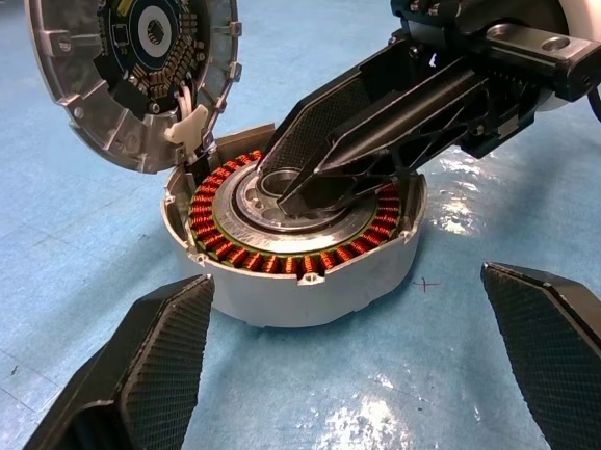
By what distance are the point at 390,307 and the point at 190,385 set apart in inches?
2.94

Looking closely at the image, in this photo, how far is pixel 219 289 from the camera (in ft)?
0.397

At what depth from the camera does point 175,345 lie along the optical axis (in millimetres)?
78

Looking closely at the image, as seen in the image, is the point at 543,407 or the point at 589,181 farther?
the point at 589,181

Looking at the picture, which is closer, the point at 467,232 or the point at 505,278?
the point at 505,278

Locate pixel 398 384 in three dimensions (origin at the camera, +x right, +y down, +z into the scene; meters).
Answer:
(0.029, 0.047, 0.119)

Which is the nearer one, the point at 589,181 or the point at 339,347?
the point at 339,347

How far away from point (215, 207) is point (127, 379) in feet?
0.279

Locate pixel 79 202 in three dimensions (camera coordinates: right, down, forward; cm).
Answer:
(-9.7, -1.0, 18.0)

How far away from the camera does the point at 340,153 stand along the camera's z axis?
11.9 centimetres

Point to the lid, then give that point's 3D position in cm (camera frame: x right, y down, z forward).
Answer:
(133, 62), at (-5.1, -5.0, 12.5)

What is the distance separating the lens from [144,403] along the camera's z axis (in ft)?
0.213

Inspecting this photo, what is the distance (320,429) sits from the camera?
0.110 meters

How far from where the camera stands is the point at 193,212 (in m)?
0.141

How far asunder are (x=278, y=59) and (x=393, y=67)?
15.3 centimetres

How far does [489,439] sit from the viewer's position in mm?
107

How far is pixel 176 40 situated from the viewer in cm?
13.8

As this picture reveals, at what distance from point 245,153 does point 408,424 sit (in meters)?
0.117
